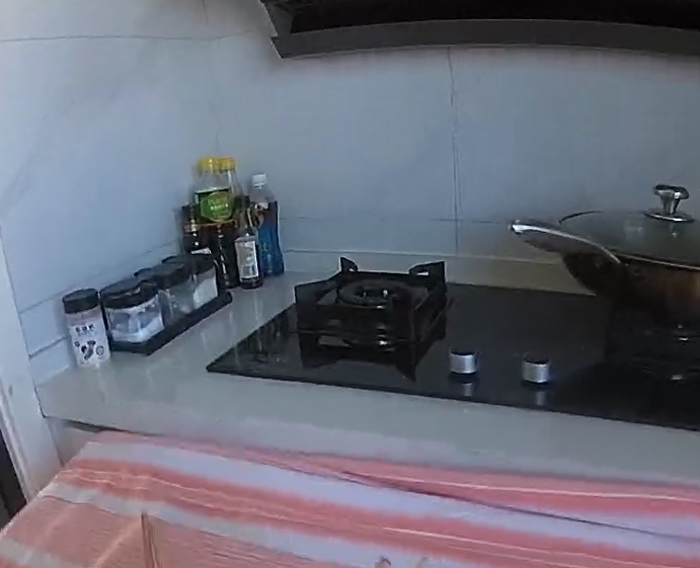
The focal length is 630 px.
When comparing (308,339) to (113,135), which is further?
(113,135)

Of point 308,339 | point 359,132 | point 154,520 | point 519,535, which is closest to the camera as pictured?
point 519,535

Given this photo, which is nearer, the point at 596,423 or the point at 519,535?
the point at 519,535

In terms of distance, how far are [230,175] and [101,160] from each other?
0.296m

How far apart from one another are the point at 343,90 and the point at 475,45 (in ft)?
0.844

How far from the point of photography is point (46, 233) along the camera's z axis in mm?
830

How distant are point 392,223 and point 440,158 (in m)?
0.155

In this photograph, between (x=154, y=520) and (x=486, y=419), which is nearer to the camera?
(x=154, y=520)

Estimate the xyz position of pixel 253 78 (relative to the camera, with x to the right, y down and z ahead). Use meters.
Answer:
(-0.184, -0.415, 1.181)

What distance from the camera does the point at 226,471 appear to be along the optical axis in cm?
64.0

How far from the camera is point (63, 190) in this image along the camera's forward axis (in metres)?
0.859

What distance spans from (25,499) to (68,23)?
73.7cm

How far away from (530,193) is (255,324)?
1.718ft

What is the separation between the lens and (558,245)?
0.566 meters

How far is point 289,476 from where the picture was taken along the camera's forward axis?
0.616 meters

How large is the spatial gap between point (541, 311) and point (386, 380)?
1.086 feet

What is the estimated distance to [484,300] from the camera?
1002 mm

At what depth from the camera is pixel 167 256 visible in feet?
3.609

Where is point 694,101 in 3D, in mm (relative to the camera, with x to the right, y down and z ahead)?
(570, -338, 908)

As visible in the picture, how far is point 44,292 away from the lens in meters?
0.829

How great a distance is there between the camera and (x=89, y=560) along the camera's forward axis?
1.704ft

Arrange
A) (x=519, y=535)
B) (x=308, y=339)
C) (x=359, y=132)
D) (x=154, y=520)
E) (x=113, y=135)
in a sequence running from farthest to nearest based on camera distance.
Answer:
(x=359, y=132), (x=113, y=135), (x=308, y=339), (x=154, y=520), (x=519, y=535)

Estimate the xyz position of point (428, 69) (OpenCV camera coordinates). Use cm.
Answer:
(13.8, -39.0, 106.5)
